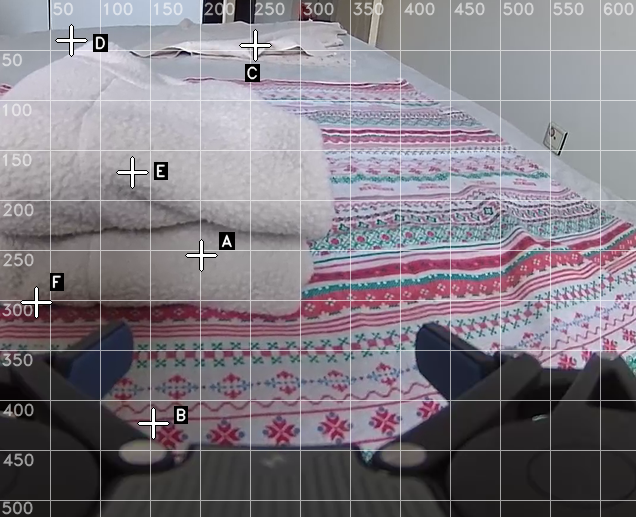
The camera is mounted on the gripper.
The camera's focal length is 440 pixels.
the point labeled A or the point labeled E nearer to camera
The point labeled E.
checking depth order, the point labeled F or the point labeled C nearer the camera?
The point labeled F.
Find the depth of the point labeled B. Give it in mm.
201 millimeters.
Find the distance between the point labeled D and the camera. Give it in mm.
1066 millimeters.
